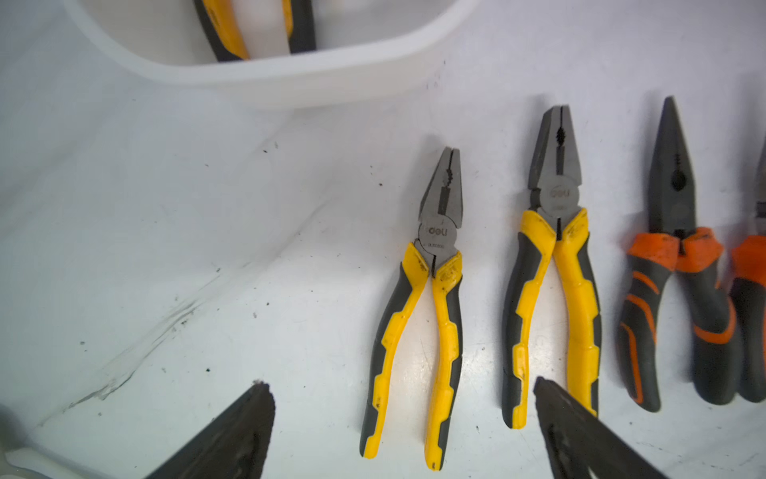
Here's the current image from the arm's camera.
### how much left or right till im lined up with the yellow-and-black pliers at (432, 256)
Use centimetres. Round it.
The side-to-side move that centers the gripper on the yellow-and-black pliers at (432, 256) is 2 centimetres to the right.

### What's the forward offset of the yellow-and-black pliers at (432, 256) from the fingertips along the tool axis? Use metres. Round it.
For the fingertips to be even with the yellow-and-black pliers at (432, 256), the arm must advance 0.07 metres.

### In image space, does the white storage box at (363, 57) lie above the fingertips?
Yes.

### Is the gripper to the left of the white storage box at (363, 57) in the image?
No

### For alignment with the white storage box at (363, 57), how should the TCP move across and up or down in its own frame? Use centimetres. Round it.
To line the gripper up with the white storage box at (363, 57) in its own frame, it should move 1 centimetre to the left and 10 centimetres up.

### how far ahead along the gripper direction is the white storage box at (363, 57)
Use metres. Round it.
Counting only the direction the gripper points, the white storage box at (363, 57) is ahead of the jaw tips by 0.05 metres.

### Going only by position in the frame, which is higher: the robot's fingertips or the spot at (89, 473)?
In the frame, the robot's fingertips appear higher than the spot at (89, 473).

